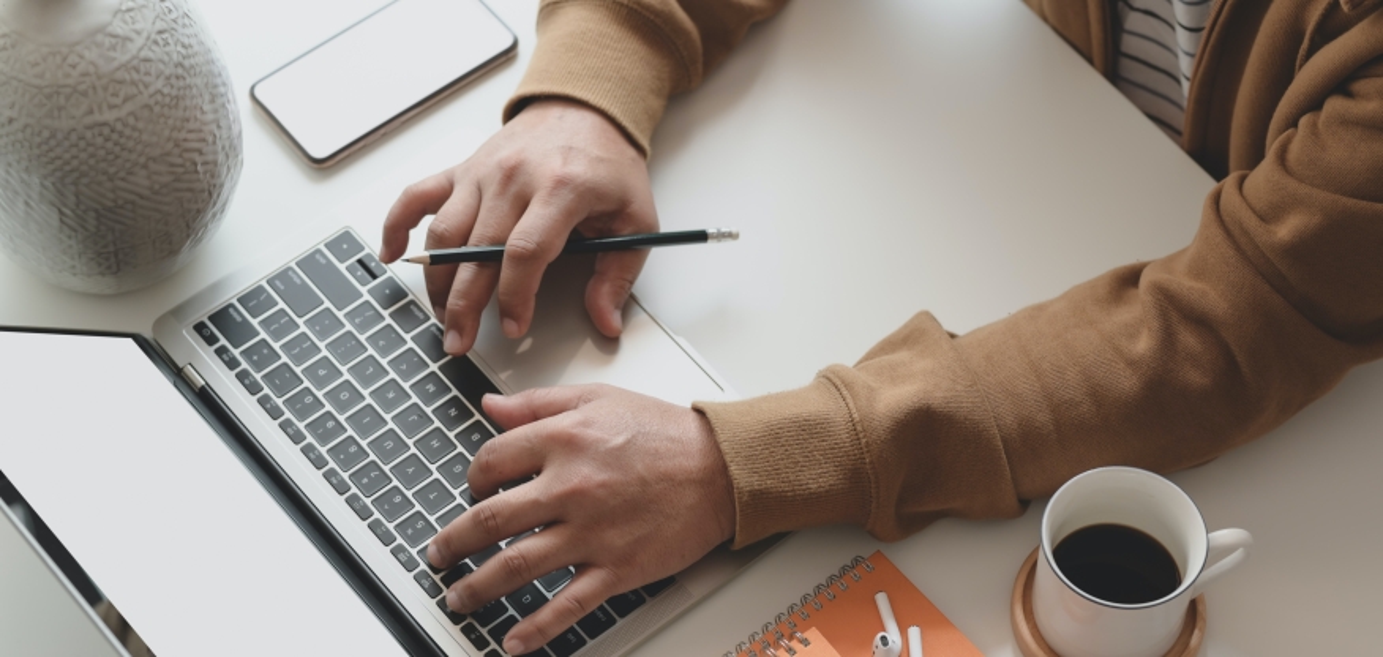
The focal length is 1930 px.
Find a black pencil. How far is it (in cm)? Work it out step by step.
Position in the image: (583, 247)
Endpoints: (403, 259), (738, 234)
Span in the image = sqrt((738 - 403)**2 + (259 - 234)**2) = 336 px
Actual span ~ 18.0 cm
Depth = focal length * actual span / span in the image = 1930 * 18.0 / 336 = 103.4 cm
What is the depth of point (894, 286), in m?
1.047
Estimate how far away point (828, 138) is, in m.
1.100
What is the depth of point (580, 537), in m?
0.937
